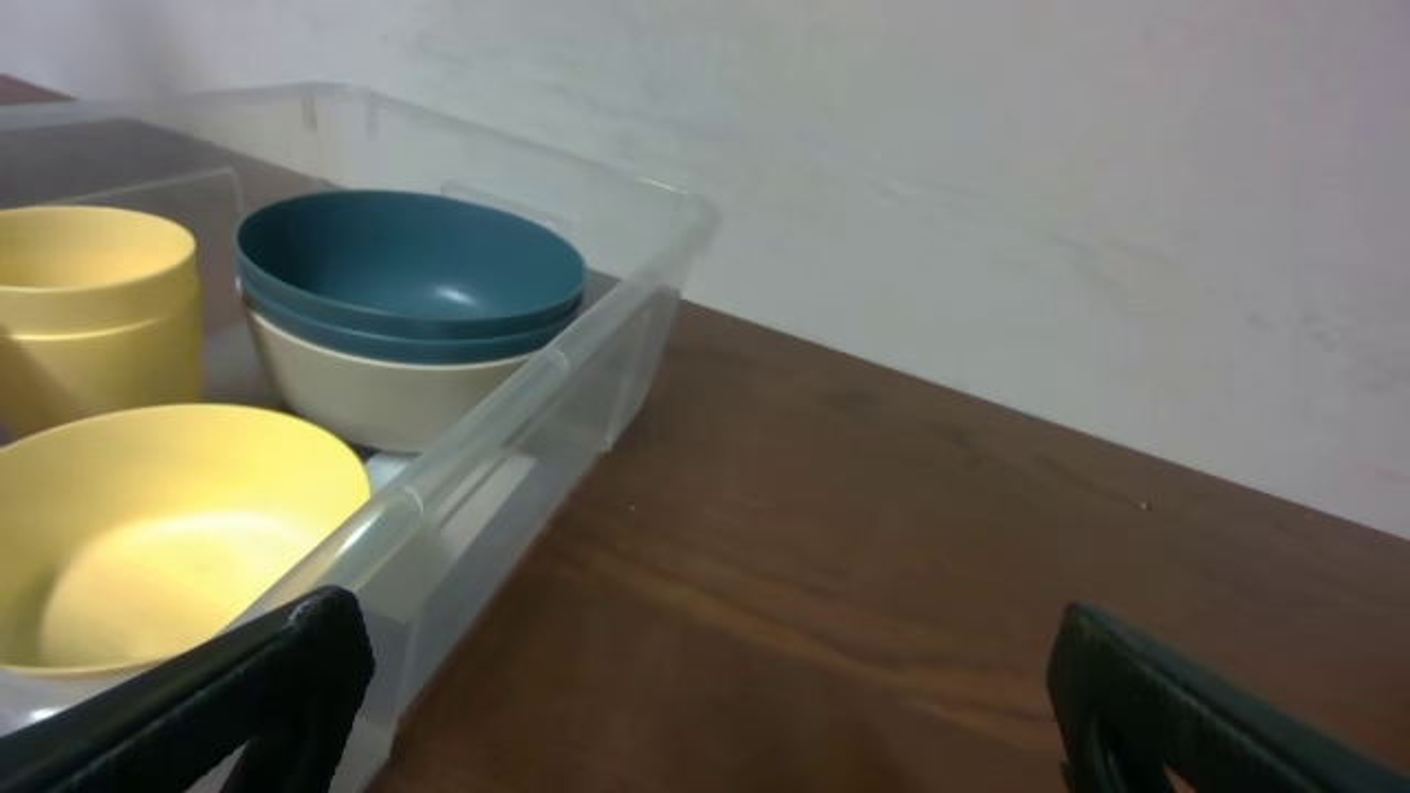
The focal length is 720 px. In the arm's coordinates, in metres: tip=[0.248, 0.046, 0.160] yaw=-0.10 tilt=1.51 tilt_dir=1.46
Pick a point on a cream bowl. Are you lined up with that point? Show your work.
Cream bowl: at (377, 379)
Spot straight below the gripper: below the image
Offset right in the image ≈ -0.125 m
Offset up in the image ≈ 0.209 m
Image right, in the arm's axes = (cos(yaw), sin(yaw)) = (cos(-0.10), sin(-0.10)) = (0.995, -0.100)
Image up, in the arm's axes = (-sin(yaw), cos(yaw)) = (0.100, 0.995)
Move = offset right × image right + offset up × image up = -0.125 × (0.995, -0.100) + 0.209 × (0.100, 0.995) = (-0.103, 0.220) m
New position = tip + move = (0.248, 0.046) + (-0.103, 0.220) = (0.145, 0.266) m
Distance to move = √((-0.103)² + 0.220²) = 0.243 m
Lined up (within 0.02 m)? 0.243 ≥ 0.02, so no
